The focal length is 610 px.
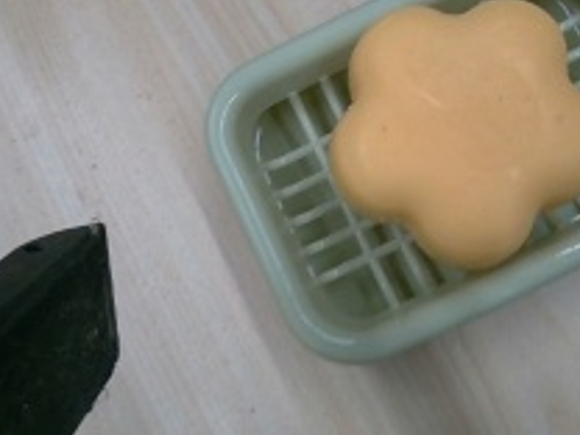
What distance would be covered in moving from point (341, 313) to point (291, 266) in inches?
0.74

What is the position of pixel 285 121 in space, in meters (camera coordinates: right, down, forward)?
(-0.001, -0.027, 0.171)

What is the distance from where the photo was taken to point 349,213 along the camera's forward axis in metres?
0.17

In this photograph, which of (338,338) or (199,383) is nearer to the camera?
(338,338)

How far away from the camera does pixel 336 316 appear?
0.510 feet

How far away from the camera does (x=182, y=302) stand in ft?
0.62

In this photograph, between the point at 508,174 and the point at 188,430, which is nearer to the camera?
the point at 508,174

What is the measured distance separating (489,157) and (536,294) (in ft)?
0.21

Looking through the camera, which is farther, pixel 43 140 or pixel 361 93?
pixel 43 140

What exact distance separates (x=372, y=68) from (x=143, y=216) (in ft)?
0.30

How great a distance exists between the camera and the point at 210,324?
187mm

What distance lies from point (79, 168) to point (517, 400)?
0.15 m

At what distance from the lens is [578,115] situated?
0.434 feet

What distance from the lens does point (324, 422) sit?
7.09 inches

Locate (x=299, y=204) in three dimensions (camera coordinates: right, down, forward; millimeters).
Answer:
(3, -4, 171)

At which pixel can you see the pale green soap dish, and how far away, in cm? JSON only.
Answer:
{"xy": [269, 196], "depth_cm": 16.3}

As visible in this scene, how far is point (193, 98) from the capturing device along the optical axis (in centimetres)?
19.5

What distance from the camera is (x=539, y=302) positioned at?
17.5 centimetres
